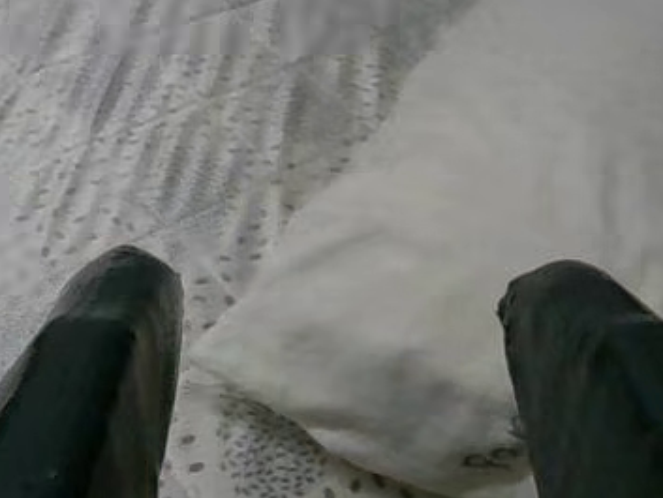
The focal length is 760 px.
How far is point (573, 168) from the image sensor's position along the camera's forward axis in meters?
0.413

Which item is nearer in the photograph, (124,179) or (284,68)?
(124,179)

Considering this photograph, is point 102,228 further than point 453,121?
Yes

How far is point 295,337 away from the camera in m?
0.405

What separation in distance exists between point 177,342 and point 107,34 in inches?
25.23

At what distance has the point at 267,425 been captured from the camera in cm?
45.8

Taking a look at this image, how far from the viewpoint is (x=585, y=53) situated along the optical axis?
479mm

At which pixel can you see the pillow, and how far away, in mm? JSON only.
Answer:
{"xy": [656, 170], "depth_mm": 416}

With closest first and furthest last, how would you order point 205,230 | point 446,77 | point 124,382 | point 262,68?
1. point 124,382
2. point 446,77
3. point 205,230
4. point 262,68

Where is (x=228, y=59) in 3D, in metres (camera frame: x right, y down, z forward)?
(-0.092, -0.168, 0.680)

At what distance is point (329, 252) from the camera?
1.354 feet

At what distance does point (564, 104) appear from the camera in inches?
17.48

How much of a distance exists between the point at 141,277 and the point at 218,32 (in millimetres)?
652

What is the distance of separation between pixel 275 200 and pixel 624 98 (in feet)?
0.824

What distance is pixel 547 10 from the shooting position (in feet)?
1.730

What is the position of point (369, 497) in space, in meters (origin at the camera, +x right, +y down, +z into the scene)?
(0.021, 0.142, 0.443)

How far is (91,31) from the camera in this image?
0.676 m
